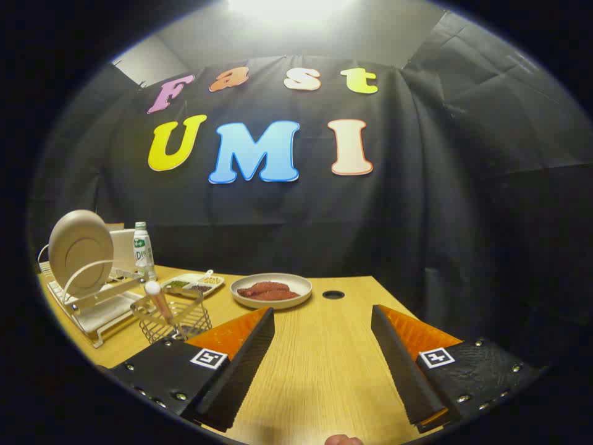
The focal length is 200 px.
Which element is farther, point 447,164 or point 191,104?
point 191,104

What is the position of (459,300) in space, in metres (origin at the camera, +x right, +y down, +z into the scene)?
(0.541, 0.302, 0.468)

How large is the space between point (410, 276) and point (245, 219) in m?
0.671

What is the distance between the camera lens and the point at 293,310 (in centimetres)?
37.1

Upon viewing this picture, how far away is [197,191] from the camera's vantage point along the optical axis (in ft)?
2.367

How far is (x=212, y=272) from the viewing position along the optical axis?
0.598 meters

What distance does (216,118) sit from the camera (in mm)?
738

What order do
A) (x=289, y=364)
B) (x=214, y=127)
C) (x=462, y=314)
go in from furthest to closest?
1. (x=214, y=127)
2. (x=462, y=314)
3. (x=289, y=364)

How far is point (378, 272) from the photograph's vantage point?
70.9cm

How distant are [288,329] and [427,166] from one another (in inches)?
31.20

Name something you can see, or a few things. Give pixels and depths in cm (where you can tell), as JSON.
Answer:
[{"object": "plate", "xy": [80, 251]}, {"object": "dish rack", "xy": [96, 306]}, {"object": "pale wooden table", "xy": [322, 351], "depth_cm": 21.5}]

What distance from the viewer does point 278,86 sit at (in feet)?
2.453

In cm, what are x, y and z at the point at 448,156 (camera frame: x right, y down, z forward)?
(55.9, -30.0, 56.7)

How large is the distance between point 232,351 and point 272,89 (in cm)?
103.2

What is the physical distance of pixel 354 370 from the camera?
16.4 cm

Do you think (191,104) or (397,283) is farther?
(191,104)

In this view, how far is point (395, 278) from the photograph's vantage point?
0.693 meters

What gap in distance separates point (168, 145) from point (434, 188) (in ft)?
3.785
